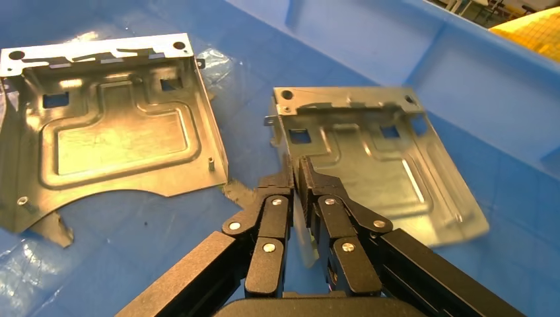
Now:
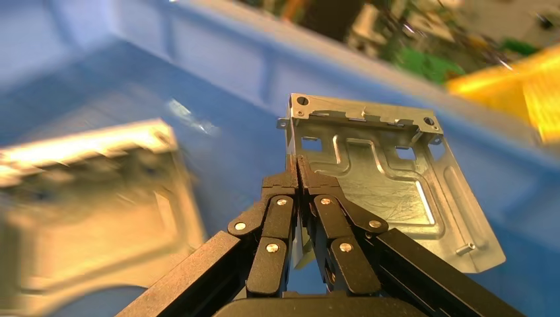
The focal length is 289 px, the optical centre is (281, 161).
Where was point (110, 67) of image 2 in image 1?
out of view
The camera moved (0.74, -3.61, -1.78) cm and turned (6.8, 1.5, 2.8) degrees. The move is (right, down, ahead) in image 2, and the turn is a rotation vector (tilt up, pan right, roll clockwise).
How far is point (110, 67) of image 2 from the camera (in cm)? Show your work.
Match in image 1: out of view, so can't triangulate
Estimated depth: about 31.4 cm
